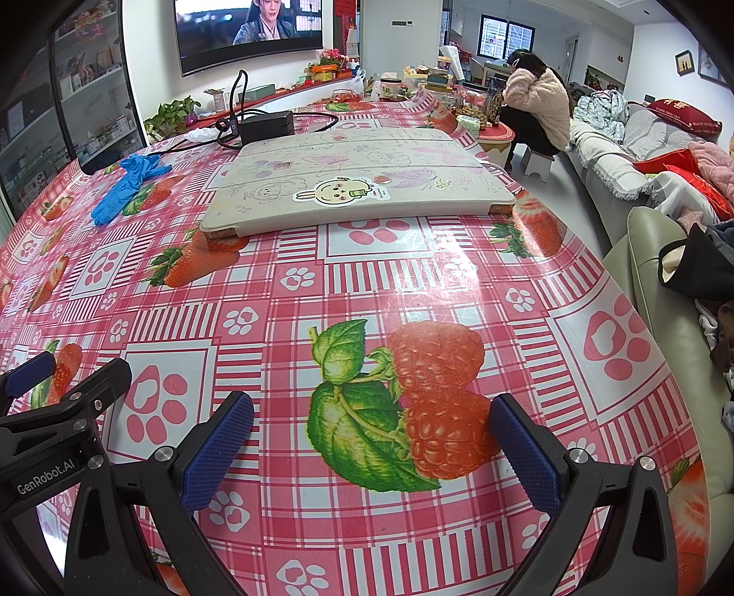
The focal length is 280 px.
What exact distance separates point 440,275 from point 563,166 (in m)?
2.508

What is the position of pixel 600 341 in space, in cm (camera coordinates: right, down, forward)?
(12.7, 1.6, 11.8)

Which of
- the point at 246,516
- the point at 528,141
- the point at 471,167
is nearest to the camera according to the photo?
the point at 246,516

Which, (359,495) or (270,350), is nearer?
(359,495)

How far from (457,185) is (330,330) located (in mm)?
155

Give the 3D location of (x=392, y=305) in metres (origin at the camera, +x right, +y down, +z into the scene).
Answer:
(0.011, -0.004, 0.144)

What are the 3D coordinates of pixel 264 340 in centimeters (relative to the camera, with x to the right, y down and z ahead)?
(-5.1, 1.3, 13.1)

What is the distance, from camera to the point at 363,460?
3.92 inches

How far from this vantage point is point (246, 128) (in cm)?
27.1

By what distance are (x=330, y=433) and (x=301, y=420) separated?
13 mm

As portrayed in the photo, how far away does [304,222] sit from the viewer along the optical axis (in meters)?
0.180

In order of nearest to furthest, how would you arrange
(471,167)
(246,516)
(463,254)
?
(246,516), (463,254), (471,167)

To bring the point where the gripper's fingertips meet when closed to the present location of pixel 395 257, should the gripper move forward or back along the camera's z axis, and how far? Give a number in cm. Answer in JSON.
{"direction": "forward", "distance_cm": 3.8}

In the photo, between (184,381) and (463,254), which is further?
(463,254)

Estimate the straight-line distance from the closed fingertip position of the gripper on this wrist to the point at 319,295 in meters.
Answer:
0.057

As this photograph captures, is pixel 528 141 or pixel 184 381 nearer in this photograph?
pixel 184 381

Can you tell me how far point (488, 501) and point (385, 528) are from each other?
42 millimetres

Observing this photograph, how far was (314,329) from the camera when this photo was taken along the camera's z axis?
0.135 meters

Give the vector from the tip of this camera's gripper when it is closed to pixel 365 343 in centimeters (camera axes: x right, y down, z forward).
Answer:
(-0.3, -2.3, 0.2)

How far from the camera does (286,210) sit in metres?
0.177

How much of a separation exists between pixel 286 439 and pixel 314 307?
0.067 m

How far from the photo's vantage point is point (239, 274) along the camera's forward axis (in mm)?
158

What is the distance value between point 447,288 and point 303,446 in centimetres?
10.8

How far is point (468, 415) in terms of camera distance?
0.359 feet

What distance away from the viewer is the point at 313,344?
5.11 inches

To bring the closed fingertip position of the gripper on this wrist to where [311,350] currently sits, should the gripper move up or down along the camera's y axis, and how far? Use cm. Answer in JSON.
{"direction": "up", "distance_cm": 2.0}

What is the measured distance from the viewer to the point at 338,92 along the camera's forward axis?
2.374 meters
